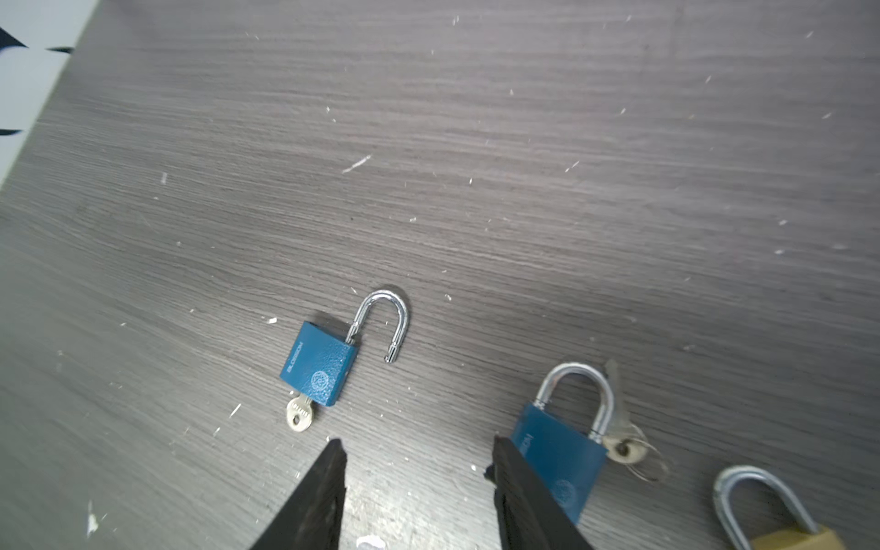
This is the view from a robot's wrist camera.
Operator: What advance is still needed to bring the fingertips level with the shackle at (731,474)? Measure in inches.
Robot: 0.7 inches
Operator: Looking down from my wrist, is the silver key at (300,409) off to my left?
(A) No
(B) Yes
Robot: B
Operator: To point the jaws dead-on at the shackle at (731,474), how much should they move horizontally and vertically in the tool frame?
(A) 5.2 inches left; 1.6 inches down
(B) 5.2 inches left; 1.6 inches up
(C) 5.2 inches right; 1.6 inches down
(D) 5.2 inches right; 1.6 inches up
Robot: C
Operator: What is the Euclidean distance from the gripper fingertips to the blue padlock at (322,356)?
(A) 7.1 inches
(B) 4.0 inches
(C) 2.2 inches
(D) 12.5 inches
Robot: B
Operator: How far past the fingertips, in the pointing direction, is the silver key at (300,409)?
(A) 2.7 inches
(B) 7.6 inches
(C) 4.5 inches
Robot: A
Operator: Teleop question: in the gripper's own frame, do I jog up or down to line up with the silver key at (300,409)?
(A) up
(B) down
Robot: B
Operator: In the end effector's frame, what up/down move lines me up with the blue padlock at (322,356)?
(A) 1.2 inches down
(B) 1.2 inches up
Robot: A
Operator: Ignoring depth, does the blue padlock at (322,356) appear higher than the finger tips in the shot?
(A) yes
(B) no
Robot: A
